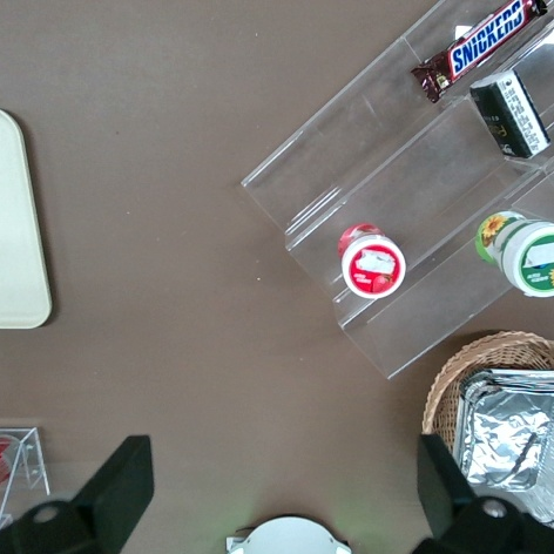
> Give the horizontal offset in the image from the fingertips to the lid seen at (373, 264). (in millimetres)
For the lid seen at (373, 264): 59 millimeters right.
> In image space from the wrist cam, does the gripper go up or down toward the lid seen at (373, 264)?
It's up.
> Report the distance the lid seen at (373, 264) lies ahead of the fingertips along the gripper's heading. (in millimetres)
Still 242 millimeters.
